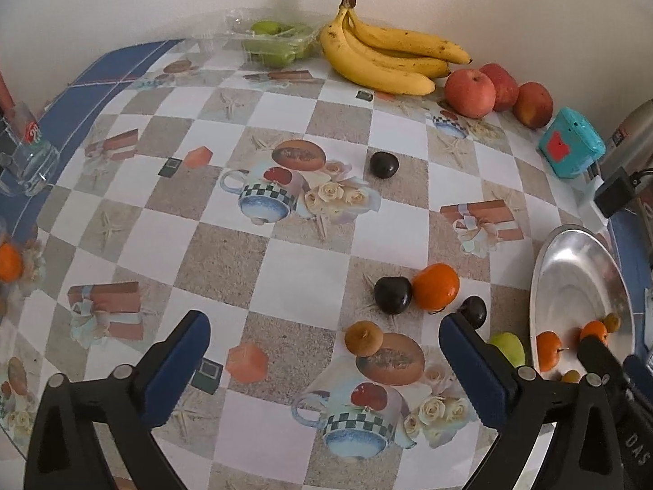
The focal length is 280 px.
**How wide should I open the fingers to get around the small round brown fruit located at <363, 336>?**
2.5 centimeters

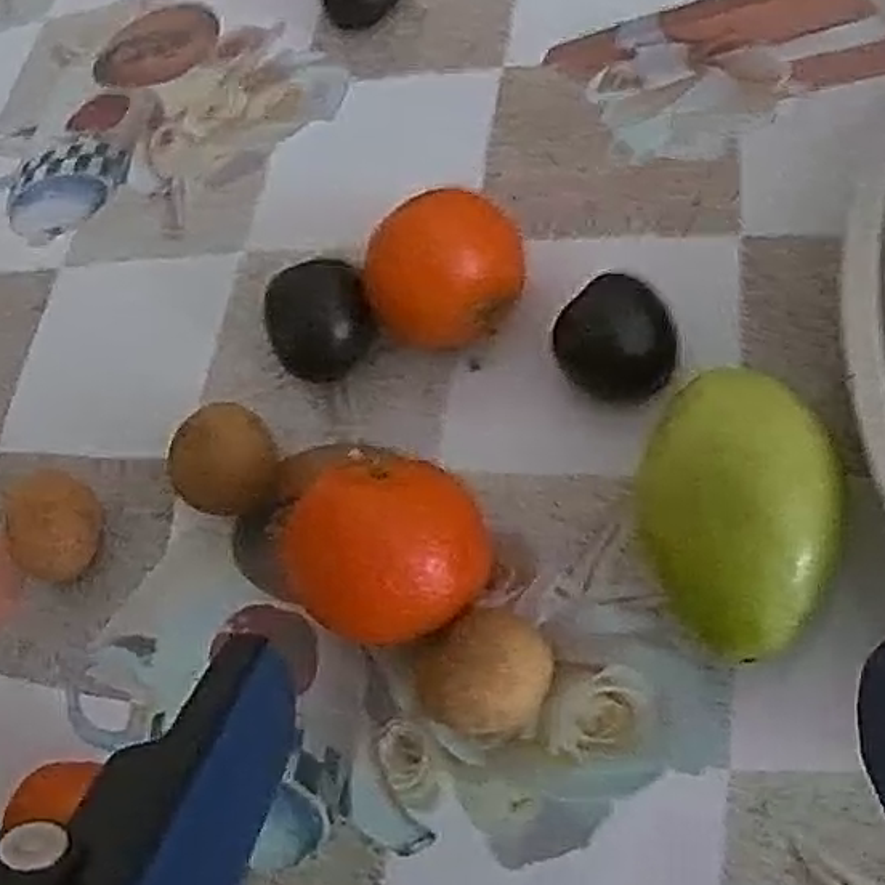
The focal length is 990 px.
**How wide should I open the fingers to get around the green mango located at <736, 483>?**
3.7 centimeters

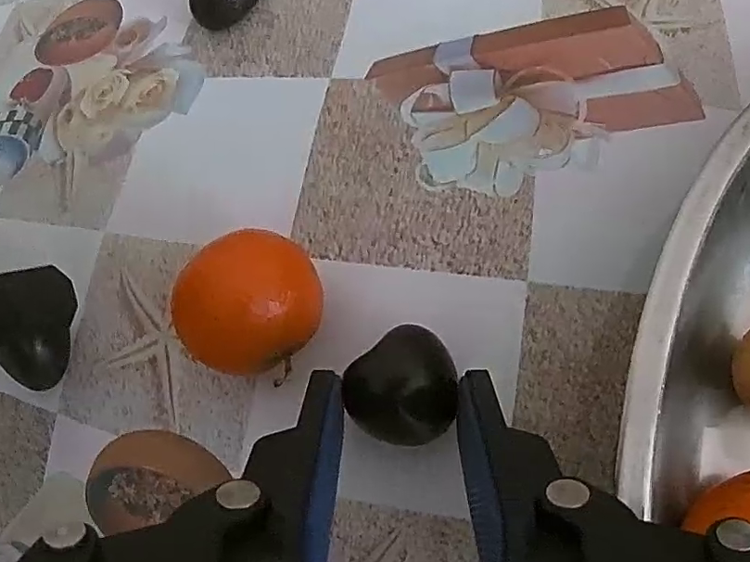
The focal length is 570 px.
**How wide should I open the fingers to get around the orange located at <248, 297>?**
3.2 centimeters

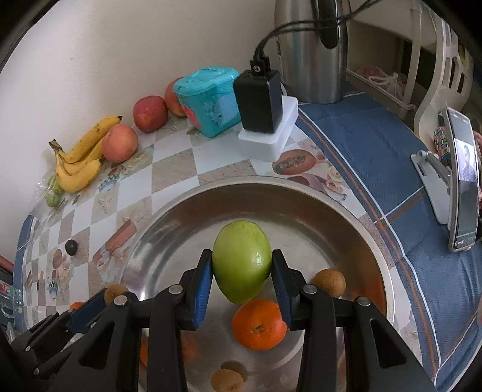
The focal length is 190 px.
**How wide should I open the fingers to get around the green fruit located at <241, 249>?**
3.5 centimeters

